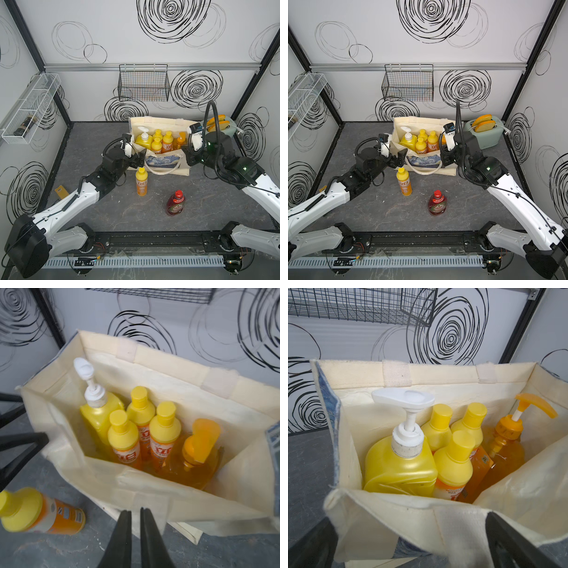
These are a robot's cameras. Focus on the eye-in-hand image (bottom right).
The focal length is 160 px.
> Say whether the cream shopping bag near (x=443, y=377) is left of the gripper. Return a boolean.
False
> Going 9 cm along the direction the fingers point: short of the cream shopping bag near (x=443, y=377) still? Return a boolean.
True
